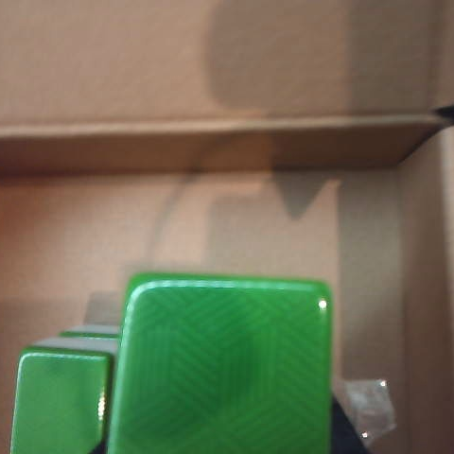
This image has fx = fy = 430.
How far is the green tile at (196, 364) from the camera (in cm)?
5.9
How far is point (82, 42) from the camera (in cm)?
13.1
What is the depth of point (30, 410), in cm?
14.6
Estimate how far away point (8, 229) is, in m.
0.20
